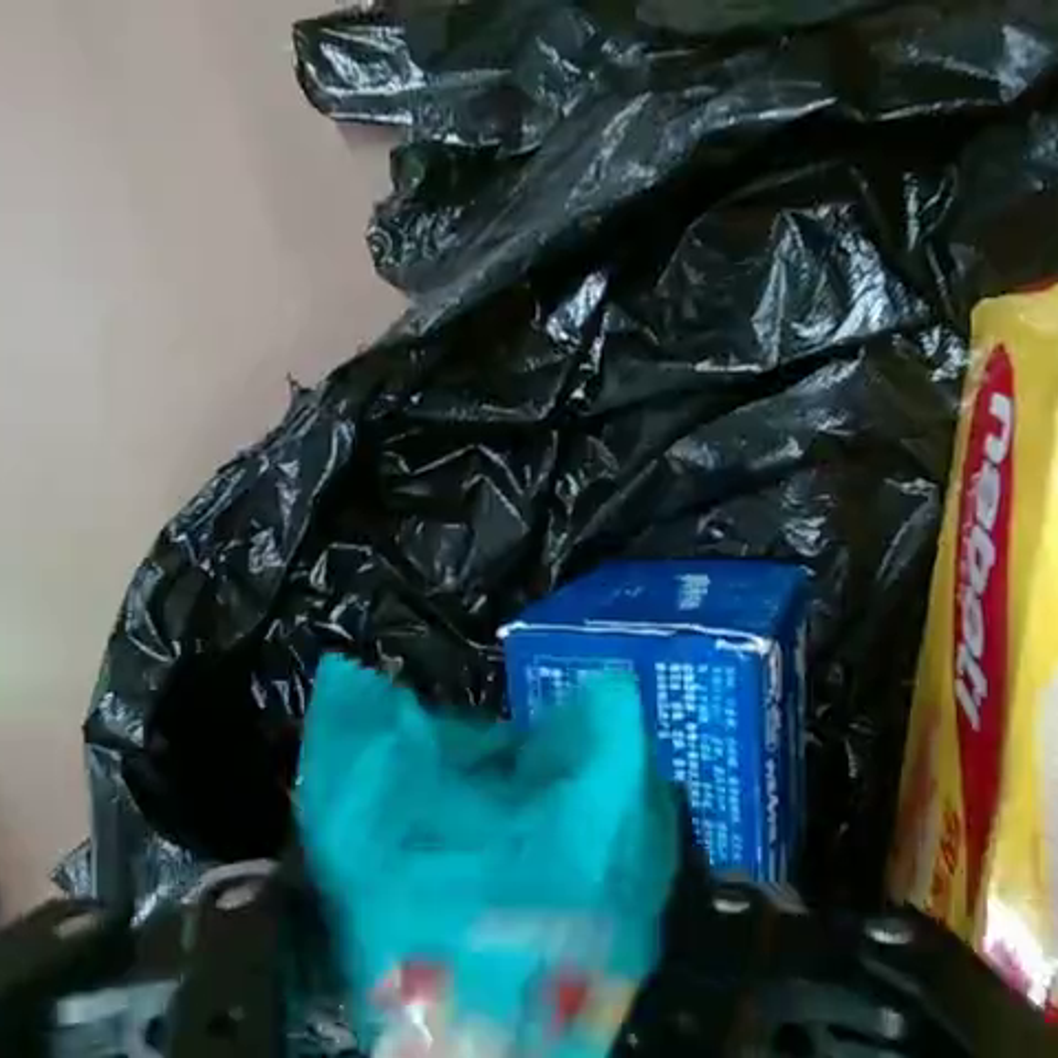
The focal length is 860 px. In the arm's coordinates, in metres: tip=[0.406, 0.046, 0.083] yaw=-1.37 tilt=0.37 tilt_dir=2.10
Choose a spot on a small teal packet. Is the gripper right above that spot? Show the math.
Small teal packet: at (474, 851)
Spot straight below the gripper: (509, 818)
Offset right in the image ≈ 0.011 m (measured parallel to the ground, though from here the point appears left of the landing spot)
Offset up in the image ≈ 0.018 m (measured parallel to the ground, though from here the point appears below the landing spot)
Image right, in the arm's axes = (cos(yaw), sin(yaw)) = (cos(-1.37), sin(-1.37)) = (0.199, -0.980)
Image up, in the arm's axes = (-sin(yaw), cos(yaw)) = (0.980, 0.199)
Move = offset right × image right + offset up × image up = 0.011 × (0.199, -0.980) + 0.018 × (0.980, 0.199) = (0.020, -0.007) m
Target = tip + move = (0.406, 0.046) + (0.020, -0.007) = (0.426, 0.039) m
Length of the move = √(0.020² + (-0.007)²) = 0.021 m
Lined up (within 0.02 m)? 0.021 ≥ 0.02, so no
